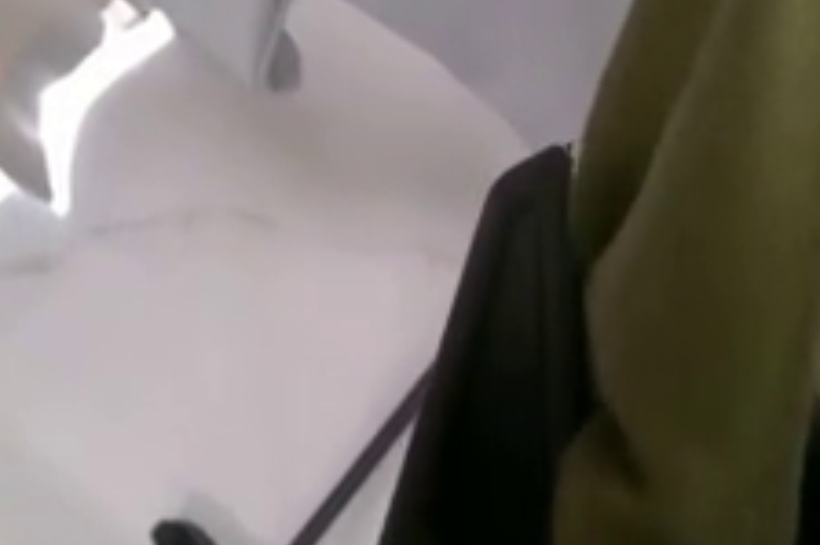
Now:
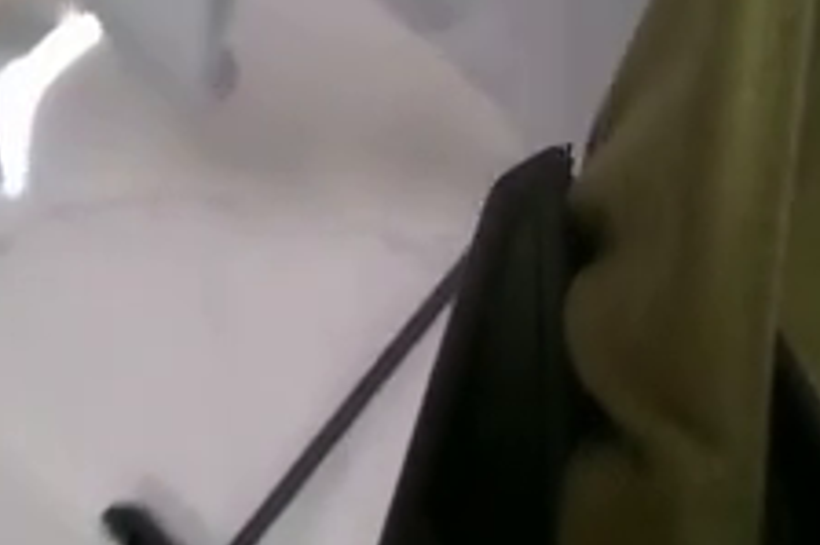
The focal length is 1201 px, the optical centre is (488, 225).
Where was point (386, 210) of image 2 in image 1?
[429, 225]
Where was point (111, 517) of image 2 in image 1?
[160, 533]
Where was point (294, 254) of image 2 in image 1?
[336, 271]
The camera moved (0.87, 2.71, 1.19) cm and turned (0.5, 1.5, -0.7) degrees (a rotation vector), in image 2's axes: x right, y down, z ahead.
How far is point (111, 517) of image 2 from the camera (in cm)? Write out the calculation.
Same point in image 1: (160, 533)
Lens distortion: small
Without the rotation = (160, 533) rotated by (-0.5, -1.5, 0.7) degrees = (121, 542)
Disparity in y = 542 - 517 = 25 px
Pixels from centre = 542 - 225 = 317 px
Depth = (focal length * move down - pixels from centre * move ahead) / disparity = (1201 * 2.71 - 317 * 1.19) / 25 = (3254.71 - 377.23) / 25 = 2877.48 / 25 = 115.1 cm
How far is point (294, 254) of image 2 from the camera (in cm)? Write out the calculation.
Same point in image 1: (336, 271)
Lens distortion: small
Without the rotation = (336, 271) rotated by (-0.5, -1.5, 0.7) degrees = (303, 280)
Disparity in y = 280 - 254 = 26 px
Pixels from centre = 280 - 225 = 55 px
Depth = (focal length * move down - pixels from centre * move ahead) / disparity = (1201 * 2.71 - 55 * 1.19) / 26 = (3254.71 - 65.45) / 26 = 3189.26 / 26 = 122.7 cm
